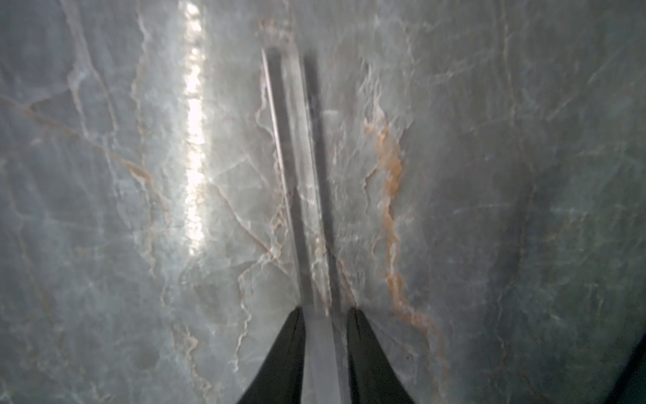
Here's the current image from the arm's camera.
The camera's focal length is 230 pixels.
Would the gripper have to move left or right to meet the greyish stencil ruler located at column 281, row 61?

left

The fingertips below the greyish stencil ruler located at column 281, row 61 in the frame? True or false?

True.

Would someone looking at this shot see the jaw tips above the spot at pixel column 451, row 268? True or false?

False.

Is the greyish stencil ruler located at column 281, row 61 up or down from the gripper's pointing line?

Up.

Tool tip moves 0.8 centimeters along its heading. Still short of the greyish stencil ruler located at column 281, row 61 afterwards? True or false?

True.

